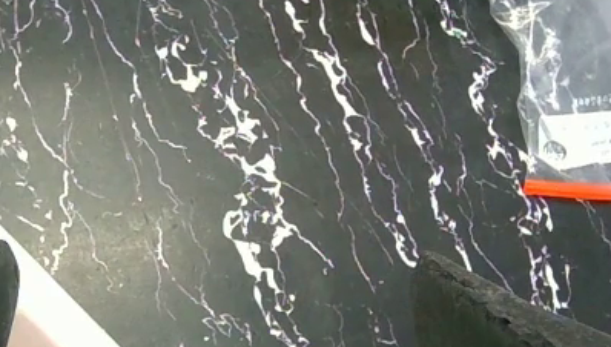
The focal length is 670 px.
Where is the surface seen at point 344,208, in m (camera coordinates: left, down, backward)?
(-0.028, 0.026, -0.514)

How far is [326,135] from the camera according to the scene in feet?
1.727

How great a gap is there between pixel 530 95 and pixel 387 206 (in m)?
0.225

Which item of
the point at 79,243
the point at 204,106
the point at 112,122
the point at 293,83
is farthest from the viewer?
the point at 293,83

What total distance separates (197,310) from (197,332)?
14 millimetres

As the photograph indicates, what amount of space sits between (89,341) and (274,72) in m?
0.314

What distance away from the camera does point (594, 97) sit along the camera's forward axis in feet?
2.376

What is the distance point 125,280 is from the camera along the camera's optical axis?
40.7 cm

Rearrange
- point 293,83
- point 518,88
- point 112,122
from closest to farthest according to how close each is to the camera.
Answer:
point 112,122
point 293,83
point 518,88

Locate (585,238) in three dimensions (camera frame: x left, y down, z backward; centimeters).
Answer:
(-25.5, 6.0, -64.6)

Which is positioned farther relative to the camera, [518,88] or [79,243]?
[518,88]

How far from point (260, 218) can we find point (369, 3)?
0.784 feet

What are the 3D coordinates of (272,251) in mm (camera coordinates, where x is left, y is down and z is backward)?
(24, 55, -469)

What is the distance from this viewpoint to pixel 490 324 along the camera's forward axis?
0.354 ft

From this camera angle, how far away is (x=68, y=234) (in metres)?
0.396

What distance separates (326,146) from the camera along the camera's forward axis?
52.3cm

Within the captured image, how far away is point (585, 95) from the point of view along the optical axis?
0.717 m

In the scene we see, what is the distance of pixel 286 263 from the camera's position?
1.548 ft

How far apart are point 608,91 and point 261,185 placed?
0.444m

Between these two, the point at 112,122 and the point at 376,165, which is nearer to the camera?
the point at 112,122

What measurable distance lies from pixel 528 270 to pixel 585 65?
256 mm

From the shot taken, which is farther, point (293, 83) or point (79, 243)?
point (293, 83)

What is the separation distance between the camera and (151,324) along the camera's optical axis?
40.6cm
